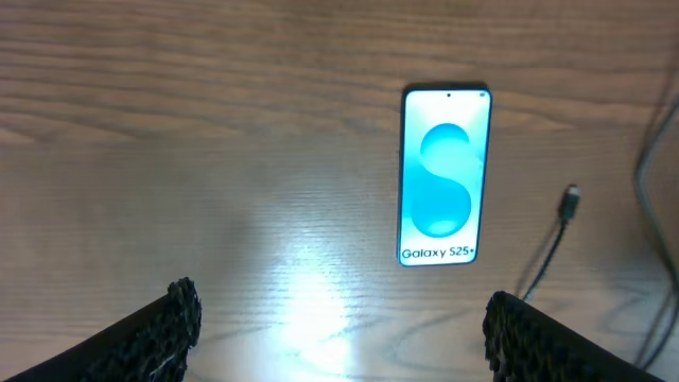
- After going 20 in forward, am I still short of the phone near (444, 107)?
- No.
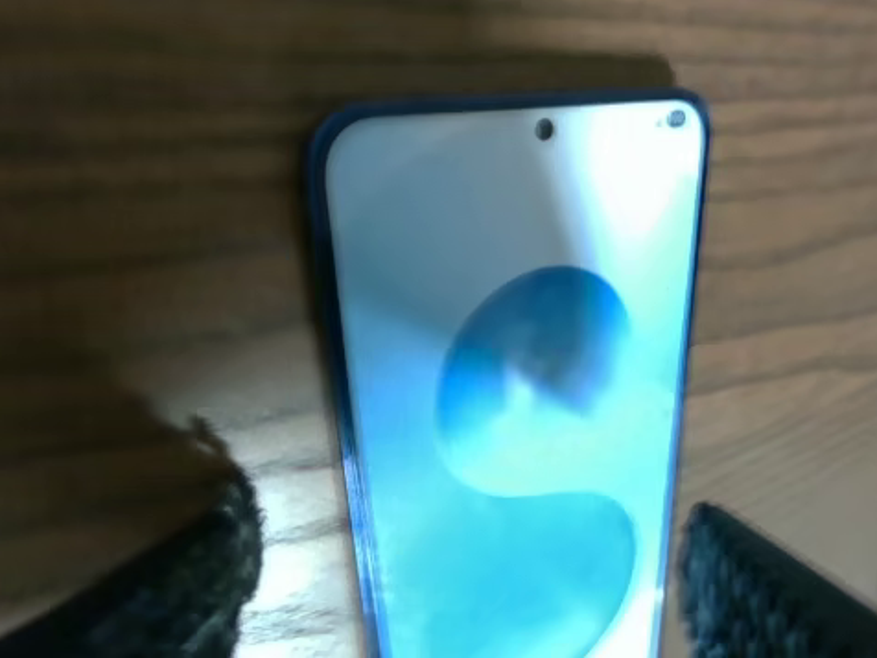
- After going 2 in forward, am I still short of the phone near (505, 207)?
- No.
